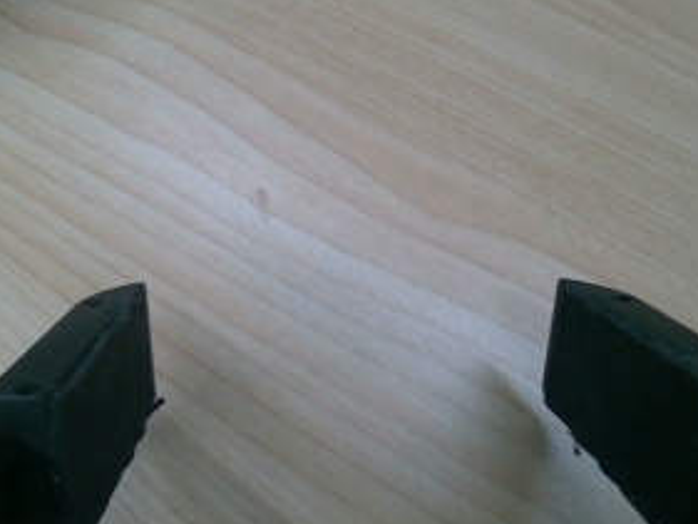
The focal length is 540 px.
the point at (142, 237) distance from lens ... 12.3 centimeters
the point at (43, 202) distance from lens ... 12.6 centimeters
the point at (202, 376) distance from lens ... 10.9 centimeters
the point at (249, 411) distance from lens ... 10.7 centimeters
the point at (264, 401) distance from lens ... 10.8 centimeters
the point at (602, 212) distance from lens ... 13.8 centimeters
